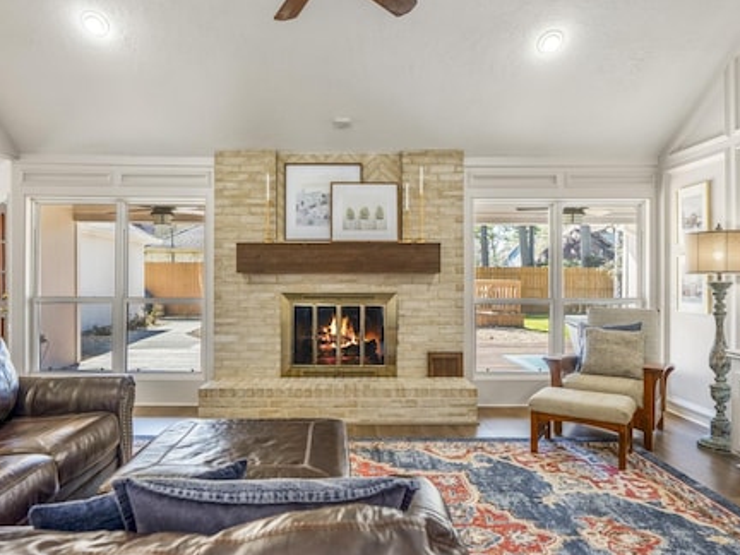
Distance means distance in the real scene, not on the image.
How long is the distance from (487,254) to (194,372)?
123 inches

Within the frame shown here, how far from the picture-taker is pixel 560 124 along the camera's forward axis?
4.66 meters

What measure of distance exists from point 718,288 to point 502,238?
6.15ft

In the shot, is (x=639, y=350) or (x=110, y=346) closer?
(x=639, y=350)

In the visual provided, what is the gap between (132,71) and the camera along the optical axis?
4.03m

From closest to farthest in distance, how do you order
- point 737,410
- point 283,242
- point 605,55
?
point 737,410 < point 605,55 < point 283,242

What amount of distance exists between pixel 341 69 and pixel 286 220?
4.87 ft

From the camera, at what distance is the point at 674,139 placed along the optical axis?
4.77 metres

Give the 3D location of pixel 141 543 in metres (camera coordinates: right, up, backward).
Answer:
(-0.38, -0.44, -0.83)

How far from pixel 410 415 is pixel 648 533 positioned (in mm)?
2182

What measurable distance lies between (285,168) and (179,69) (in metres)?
1.27

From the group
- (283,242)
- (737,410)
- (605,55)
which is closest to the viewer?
(737,410)

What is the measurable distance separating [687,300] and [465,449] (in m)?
2.54

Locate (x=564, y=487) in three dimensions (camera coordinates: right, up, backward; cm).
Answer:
(114, -124, -304)

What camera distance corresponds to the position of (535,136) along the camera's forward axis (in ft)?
15.7

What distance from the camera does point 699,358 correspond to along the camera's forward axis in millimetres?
4429

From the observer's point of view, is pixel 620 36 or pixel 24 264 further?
pixel 24 264

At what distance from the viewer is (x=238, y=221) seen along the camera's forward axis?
190 inches

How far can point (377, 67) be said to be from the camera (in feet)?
13.5

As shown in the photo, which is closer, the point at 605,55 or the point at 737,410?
the point at 737,410

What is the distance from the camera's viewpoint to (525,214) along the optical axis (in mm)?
5154

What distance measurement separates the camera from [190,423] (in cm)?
270

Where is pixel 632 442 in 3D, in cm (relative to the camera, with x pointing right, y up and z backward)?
(193, -122, -381)
